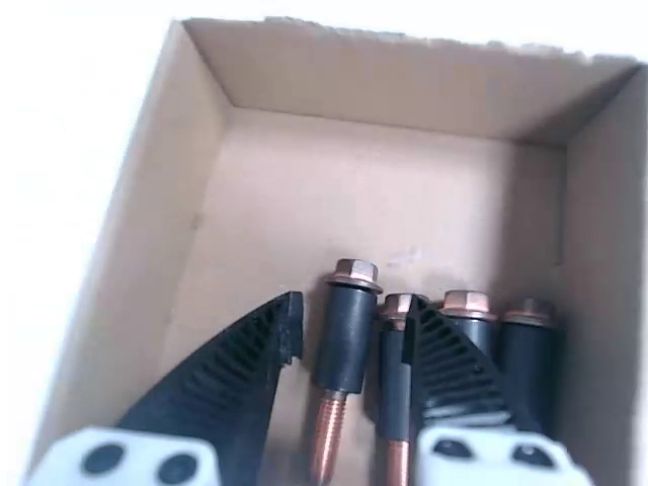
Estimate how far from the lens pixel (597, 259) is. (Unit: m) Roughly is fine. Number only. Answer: 0.14
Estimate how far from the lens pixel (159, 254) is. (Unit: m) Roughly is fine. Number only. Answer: 0.17
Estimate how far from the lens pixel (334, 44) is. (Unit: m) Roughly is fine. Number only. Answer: 0.16
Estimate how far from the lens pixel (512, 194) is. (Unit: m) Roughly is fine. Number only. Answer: 0.18
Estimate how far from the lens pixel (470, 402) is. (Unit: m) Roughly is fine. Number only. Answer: 0.09
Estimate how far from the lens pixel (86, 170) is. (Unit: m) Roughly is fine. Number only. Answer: 0.20
